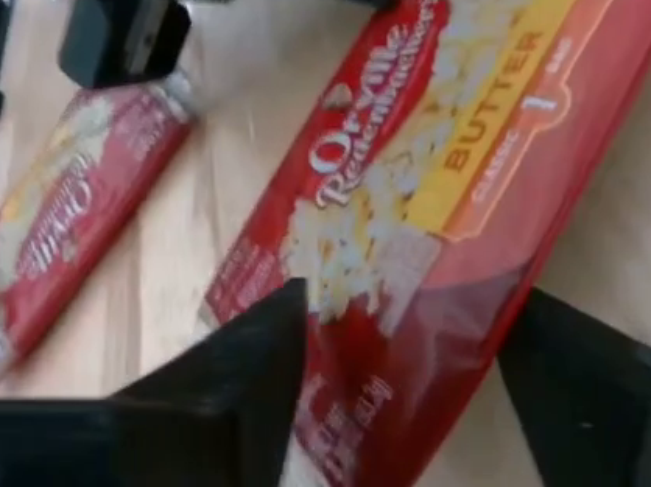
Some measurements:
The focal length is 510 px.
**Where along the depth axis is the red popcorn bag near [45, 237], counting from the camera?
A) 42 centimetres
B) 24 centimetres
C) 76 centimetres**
B) 24 centimetres

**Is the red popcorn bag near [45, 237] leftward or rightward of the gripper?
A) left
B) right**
A) left

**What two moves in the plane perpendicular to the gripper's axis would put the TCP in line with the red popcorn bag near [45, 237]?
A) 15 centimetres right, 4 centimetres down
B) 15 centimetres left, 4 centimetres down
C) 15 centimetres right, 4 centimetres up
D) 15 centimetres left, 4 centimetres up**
B) 15 centimetres left, 4 centimetres down

